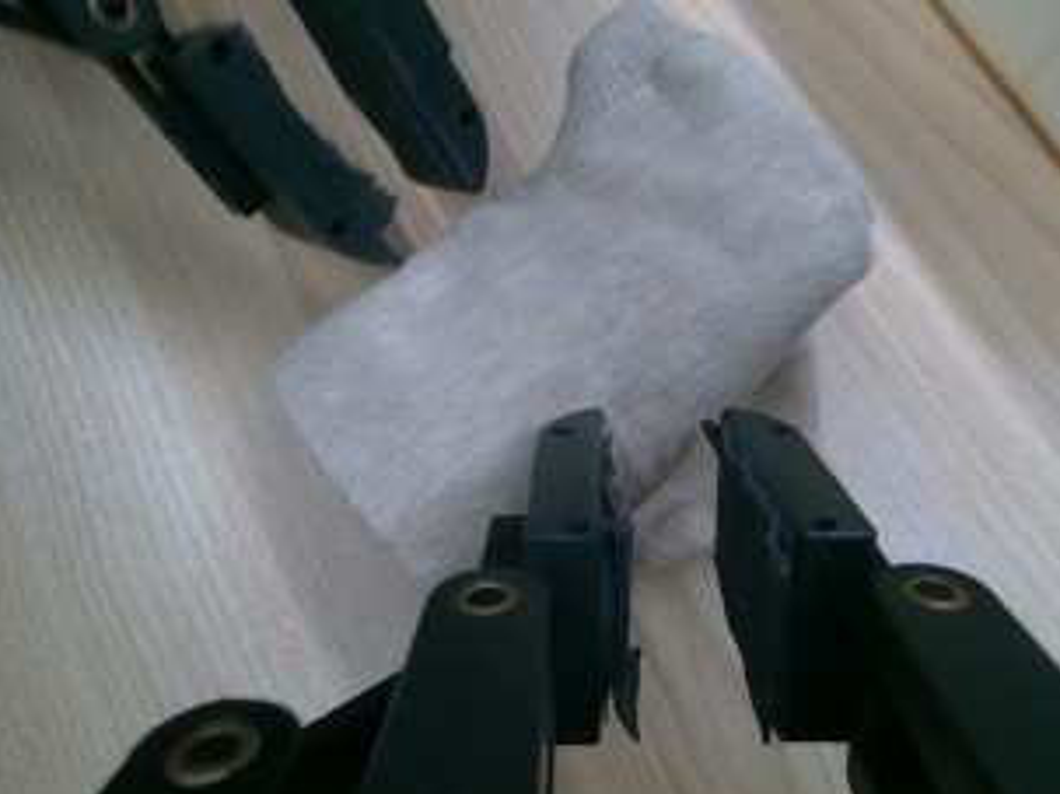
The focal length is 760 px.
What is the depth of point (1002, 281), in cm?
15.8
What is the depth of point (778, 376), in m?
0.150
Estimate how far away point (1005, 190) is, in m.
0.165
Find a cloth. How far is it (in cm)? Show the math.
Location: (620, 288)
Endpoints: (397, 550), (810, 122)
Size in pixels = √((810 − 397)² + (550 − 122)²) = 595 px
True size ≈ 7.0 cm
Distance = focal length × true size ÷ size in pixels = 760 × 7.0 ÷ 595 = 8.9 cm
